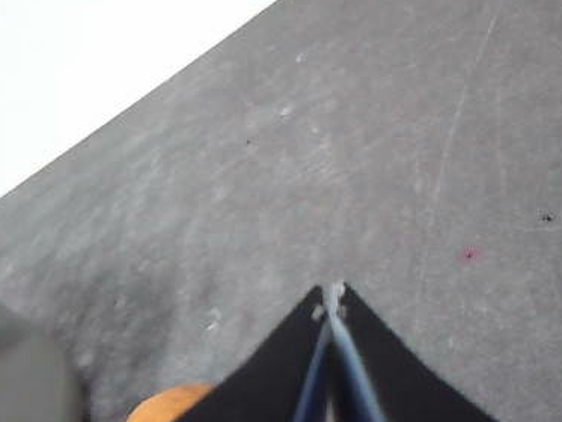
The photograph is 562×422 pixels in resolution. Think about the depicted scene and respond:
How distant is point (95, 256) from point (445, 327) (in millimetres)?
357

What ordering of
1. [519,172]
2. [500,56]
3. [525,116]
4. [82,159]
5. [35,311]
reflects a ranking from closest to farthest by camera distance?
[519,172] → [525,116] → [500,56] → [35,311] → [82,159]

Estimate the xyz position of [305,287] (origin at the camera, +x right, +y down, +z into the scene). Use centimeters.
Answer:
(1.3, 4.0, 35.6)

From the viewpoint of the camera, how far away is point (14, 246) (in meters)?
0.715

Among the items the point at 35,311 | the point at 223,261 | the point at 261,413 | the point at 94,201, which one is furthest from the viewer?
the point at 94,201

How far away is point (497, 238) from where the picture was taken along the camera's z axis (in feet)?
0.953

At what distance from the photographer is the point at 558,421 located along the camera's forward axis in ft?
0.723

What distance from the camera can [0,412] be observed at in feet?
1.049

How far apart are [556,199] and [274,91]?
32.6cm

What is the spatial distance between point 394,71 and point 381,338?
1.231 feet

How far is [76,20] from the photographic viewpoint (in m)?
0.772

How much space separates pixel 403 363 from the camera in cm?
9.7

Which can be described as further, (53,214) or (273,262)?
(53,214)

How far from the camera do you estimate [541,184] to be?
11.60 inches

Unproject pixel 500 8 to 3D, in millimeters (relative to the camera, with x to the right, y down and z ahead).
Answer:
(141, -130, 422)

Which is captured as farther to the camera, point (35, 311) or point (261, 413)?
point (35, 311)

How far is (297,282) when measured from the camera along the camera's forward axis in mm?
364

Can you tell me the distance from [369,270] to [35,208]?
1.735 ft

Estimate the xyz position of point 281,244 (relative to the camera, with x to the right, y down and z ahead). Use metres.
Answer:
(0.000, 0.020, 0.398)

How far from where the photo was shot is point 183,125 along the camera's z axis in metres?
0.651

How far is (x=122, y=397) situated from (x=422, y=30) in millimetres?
308

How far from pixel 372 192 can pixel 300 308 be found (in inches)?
10.35

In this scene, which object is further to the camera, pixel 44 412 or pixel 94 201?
pixel 94 201
